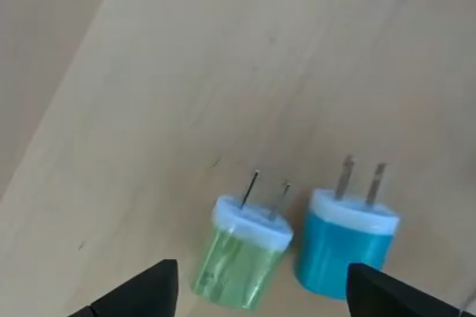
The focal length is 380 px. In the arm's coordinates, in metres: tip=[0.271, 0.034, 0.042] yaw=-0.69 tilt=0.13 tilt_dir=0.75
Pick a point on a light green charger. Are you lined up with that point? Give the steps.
Light green charger: pixel (239, 257)
Going straight down, the gripper lands at: (253, 251)
Error right in the image ≈ -0.005 m
Error up in the image ≈ -0.003 m
Image right, in the arm's axes = (cos(yaw), sin(yaw)) = (cos(-0.69), sin(-0.69)) = (0.771, -0.637)
Image up, in the arm's axes = (-sin(yaw), cos(yaw)) = (0.637, 0.771)
Move = error right * image right + error up * image up = -0.005 * (0.771, -0.637) + (-0.003) * (0.637, 0.771) = (-0.006, 0.001) m
New position = tip + move = (0.271, 0.034) + (-0.006, 0.001) = (0.265, 0.035) m
Length of the move = sqrt((-0.006)^2 + 0.001^2) = 0.006 m
Lined up (within 0.02 m)? 0.006 < 0.02, so yes
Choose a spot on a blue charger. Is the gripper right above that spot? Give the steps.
Blue charger: pixel (348, 245)
Going straight down, the gripper lands at: (253, 251)
Error right in the image ≈ 0.033 m
Error up in the image ≈ 0.001 m
Image right, in the arm's axes = (cos(yaw), sin(yaw)) = (cos(-0.69), sin(-0.69)) = (0.771, -0.637)
Image up, in the arm's axes = (-sin(yaw), cos(yaw)) = (0.637, 0.771)
Move = error right * image right + error up * image up = 0.033 * (0.771, -0.637) + 0.001 * (0.637, 0.771) = (0.026, -0.020) m
New position = tip + move = (0.271, 0.034) + (0.026, -0.020) = (0.297, 0.014) m
Length of the move = sqrt(0.026^2 + (-0.020)^2) = 0.033 m
Lined up (within 0.02 m)? 0.033 >= 0.02, so no
